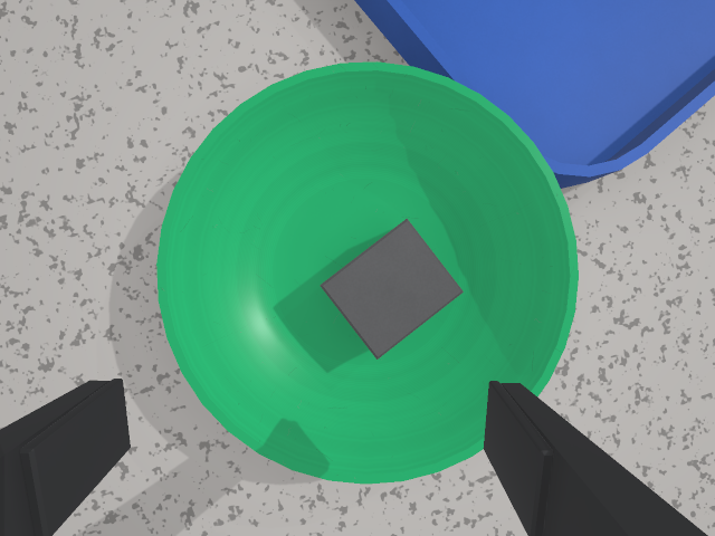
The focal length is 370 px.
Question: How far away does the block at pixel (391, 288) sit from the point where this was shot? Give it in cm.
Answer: roughly 13.0cm

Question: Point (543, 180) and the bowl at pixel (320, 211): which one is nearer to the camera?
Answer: point (543, 180)

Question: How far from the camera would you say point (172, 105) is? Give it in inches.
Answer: roughly 6.1in

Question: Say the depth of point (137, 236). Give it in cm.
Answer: roughly 15.3cm

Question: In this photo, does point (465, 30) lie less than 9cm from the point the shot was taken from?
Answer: no

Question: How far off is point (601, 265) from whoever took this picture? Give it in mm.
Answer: roughly 159mm

